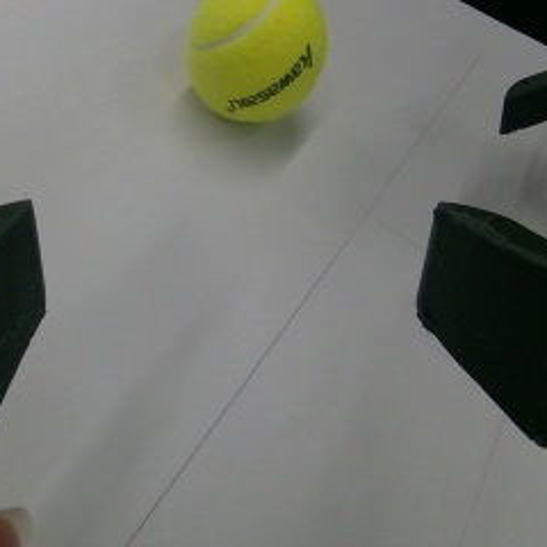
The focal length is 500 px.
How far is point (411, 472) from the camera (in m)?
0.183
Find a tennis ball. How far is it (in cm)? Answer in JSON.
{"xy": [258, 39], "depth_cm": 20.9}
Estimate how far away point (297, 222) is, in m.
0.234
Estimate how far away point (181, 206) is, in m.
0.224
